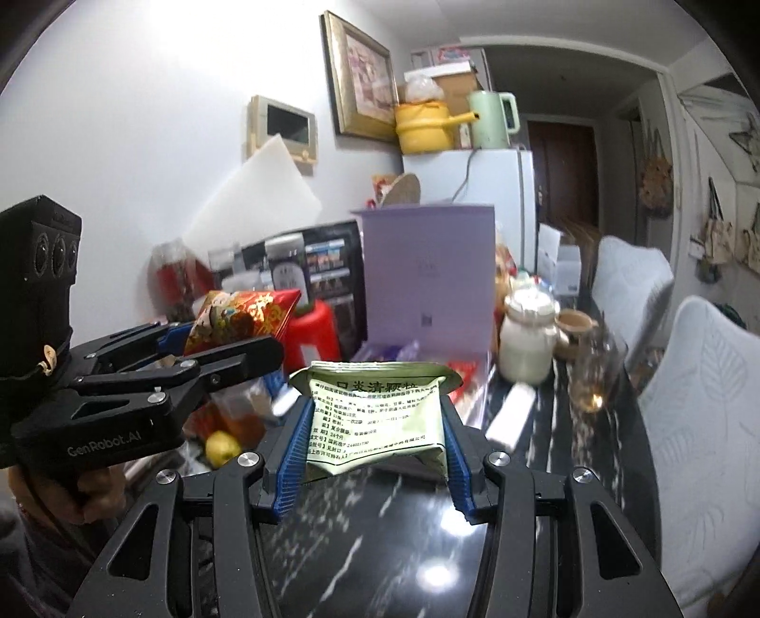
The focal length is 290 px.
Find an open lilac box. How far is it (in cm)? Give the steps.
Pixel: (428, 271)
Edges: (367, 314), (492, 316)
Apparent size = √((492 − 367)² + (316 − 314)²) = 125 px
True size ≈ 21.7 cm
Distance = focal length × true size / apparent size = 290 × 21.7 / 125 = 50.3 cm
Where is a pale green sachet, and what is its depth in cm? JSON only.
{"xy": [374, 408], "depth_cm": 10.3}
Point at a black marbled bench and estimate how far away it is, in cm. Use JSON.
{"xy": [579, 439], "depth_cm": 31.8}
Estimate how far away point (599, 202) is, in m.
2.601
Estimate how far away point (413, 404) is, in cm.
10.4
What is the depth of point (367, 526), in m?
0.271
